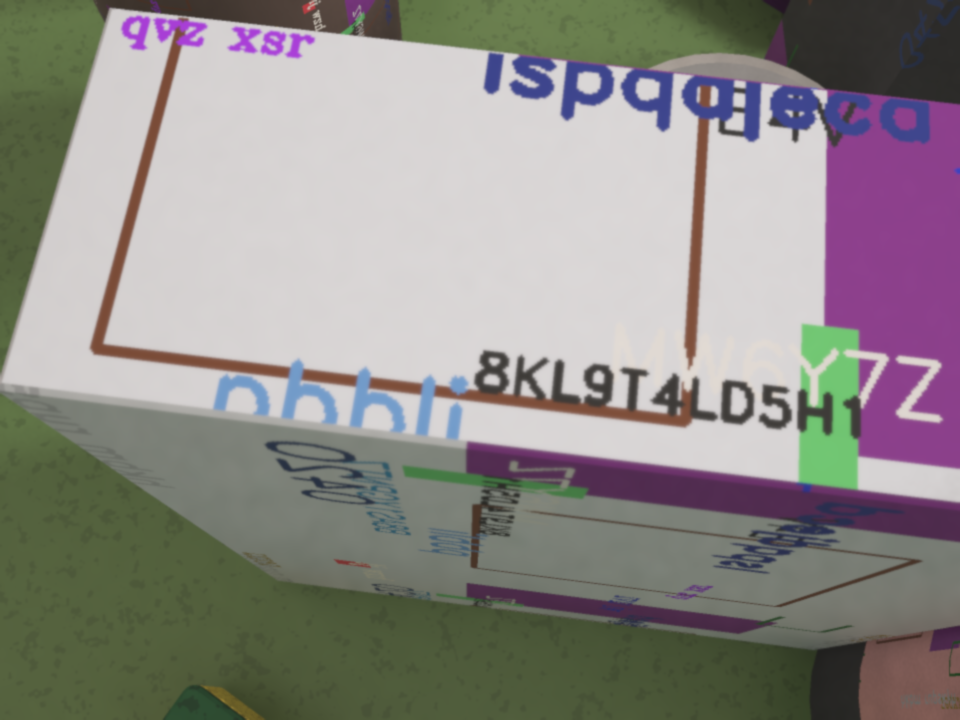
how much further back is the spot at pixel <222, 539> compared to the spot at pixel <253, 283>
The spot at pixel <222, 539> is 10.4 centimetres farther back.
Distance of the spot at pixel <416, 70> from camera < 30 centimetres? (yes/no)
Yes.
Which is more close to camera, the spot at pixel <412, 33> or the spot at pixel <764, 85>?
The spot at pixel <764, 85>, it seems.
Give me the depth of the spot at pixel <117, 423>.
13.2 centimetres from the camera.
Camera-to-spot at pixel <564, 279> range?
It's 12.8 centimetres away.
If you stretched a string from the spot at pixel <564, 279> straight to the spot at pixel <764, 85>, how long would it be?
Looks like 4.1 centimetres.
